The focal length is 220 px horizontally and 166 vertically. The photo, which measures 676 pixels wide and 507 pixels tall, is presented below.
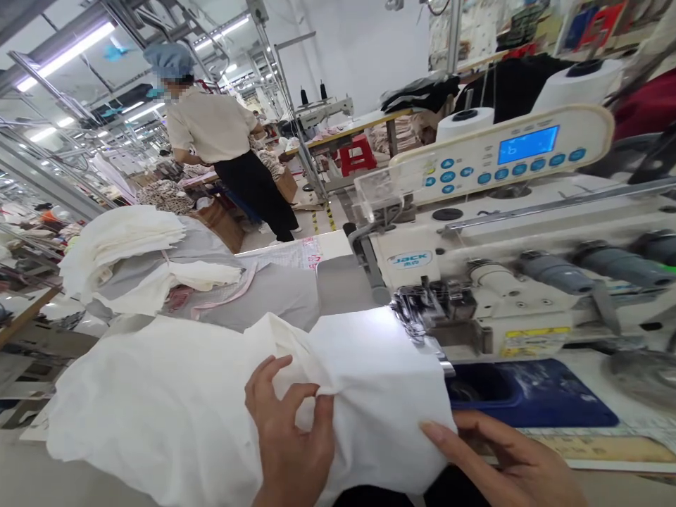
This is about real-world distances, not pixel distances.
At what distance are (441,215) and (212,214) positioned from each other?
5.999 ft

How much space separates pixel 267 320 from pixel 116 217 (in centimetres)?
44.1

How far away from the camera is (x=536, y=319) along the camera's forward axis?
246 millimetres

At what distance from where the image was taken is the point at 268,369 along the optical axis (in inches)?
9.60

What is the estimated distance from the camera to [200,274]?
459 mm

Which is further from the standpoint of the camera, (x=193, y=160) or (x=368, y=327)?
(x=193, y=160)

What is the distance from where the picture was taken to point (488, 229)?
21.8 cm

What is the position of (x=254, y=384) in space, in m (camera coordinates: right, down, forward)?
(-0.092, 0.194, 0.231)

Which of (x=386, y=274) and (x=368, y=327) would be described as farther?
(x=368, y=327)

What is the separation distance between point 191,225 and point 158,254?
0.145 metres

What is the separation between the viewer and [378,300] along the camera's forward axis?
0.217m

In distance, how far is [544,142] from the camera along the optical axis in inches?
8.80

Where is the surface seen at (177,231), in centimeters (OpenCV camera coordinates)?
(-39.5, -7.4, 47.9)

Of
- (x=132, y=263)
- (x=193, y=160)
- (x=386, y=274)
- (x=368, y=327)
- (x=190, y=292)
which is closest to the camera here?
(x=386, y=274)

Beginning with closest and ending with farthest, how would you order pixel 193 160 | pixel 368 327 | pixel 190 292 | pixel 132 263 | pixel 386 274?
pixel 386 274, pixel 368 327, pixel 132 263, pixel 190 292, pixel 193 160

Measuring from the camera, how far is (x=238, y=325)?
1.352ft

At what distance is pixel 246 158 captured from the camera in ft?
4.280

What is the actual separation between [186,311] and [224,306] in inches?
4.47

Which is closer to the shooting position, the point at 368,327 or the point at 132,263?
the point at 368,327

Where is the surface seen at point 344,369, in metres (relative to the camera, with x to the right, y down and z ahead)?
(0.005, 0.161, 0.238)

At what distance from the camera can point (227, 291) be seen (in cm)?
51.3

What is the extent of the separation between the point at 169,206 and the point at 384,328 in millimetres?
1970

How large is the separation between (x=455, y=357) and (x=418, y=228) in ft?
0.703
